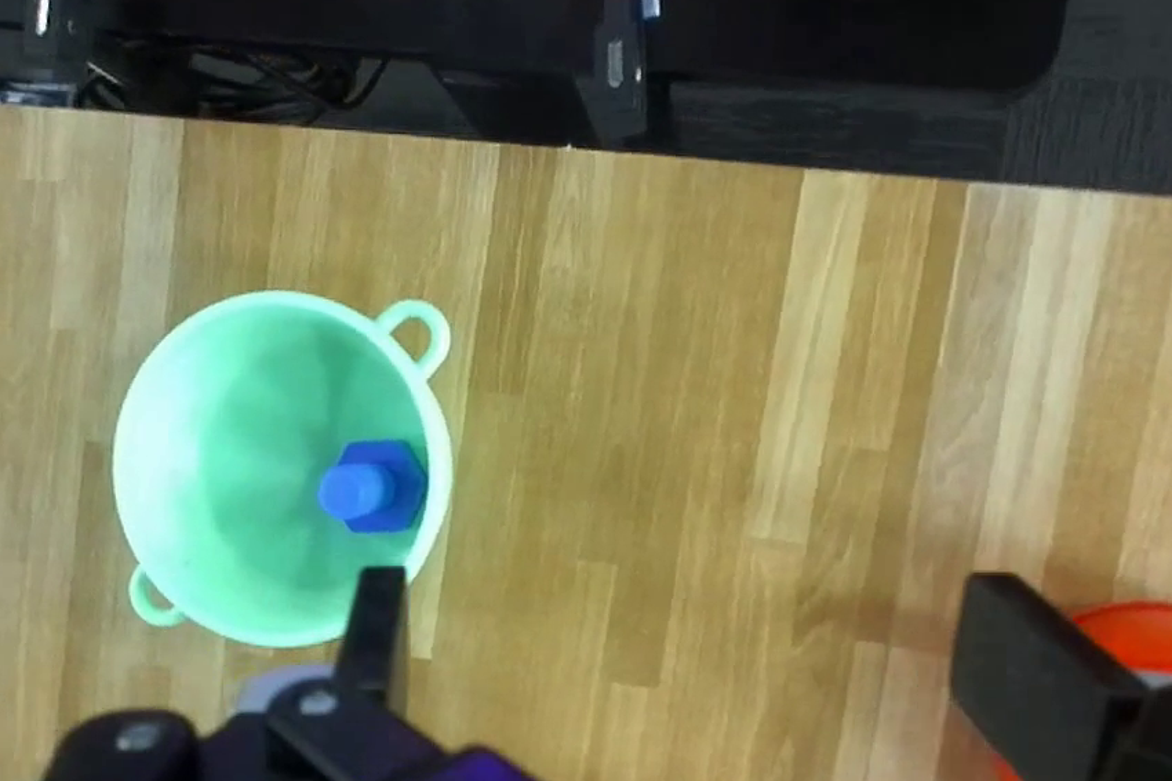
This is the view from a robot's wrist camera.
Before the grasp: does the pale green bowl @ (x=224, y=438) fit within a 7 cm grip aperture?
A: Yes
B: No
B
